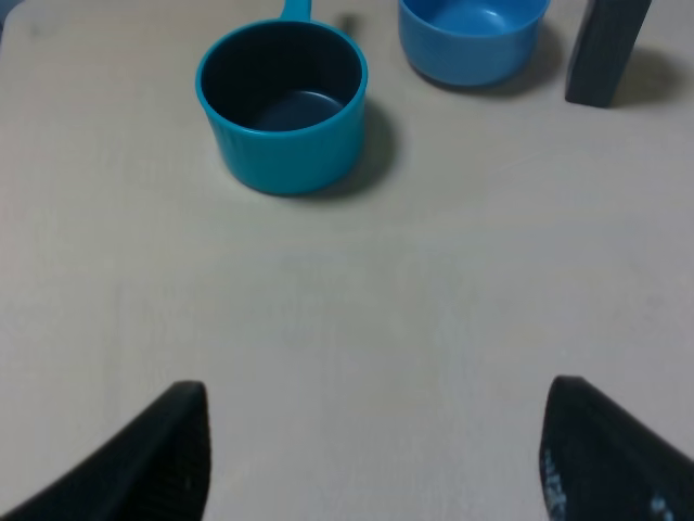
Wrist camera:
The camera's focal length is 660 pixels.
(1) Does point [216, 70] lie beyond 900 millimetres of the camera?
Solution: No
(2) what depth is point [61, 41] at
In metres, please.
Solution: 0.52
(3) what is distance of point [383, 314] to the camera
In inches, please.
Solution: 15
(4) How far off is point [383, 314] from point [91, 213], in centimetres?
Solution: 20
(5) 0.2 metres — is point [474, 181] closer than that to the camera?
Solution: No
